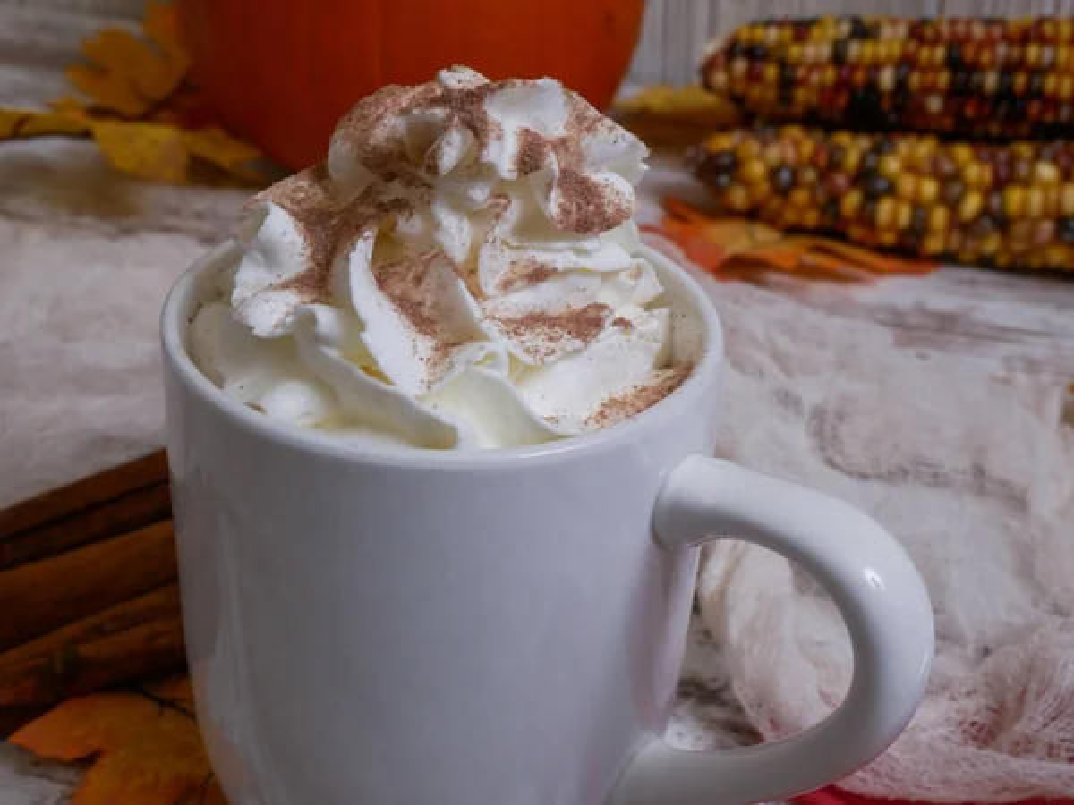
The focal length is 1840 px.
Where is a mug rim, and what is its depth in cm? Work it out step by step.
Location: (439, 458)
Edges: (187, 389), (707, 389)
Span in pixels = 707 - 187 = 520 px
Physical span ≈ 7.0 cm
Distance from the camera = focal length * physical span / span in pixels = 1840 * 7.0 / 520 = 24.8 cm
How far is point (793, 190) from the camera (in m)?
0.498
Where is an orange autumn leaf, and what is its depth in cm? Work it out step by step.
Location: (770, 249)
Edges: (645, 228), (935, 267)
Span in pixels = sqrt((935 - 645)^2 + (267 - 228)^2) = 293 px
Physical span ≈ 8.0 cm
Distance from the camera = focal length * physical span / span in pixels = 1840 * 8.0 / 293 = 50.2 cm
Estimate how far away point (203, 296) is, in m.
0.278
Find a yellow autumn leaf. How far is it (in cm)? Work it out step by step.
Location: (675, 115)
Edges: (613, 113), (740, 113)
Span in pixels = 740 - 613 = 127 px
Physical span ≈ 4.3 cm
Distance from the camera = focal length * physical span / span in pixels = 1840 * 4.3 / 127 = 62.3 cm
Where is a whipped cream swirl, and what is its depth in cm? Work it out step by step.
Location: (448, 276)
Edges: (194, 322), (638, 244)
Span in pixels = sqrt((638 - 194)^2 + (322 - 244)^2) = 451 px
Physical span ≈ 6.6 cm
Distance from the camera = focal length * physical span / span in pixels = 1840 * 6.6 / 451 = 26.9 cm
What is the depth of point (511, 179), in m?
0.274
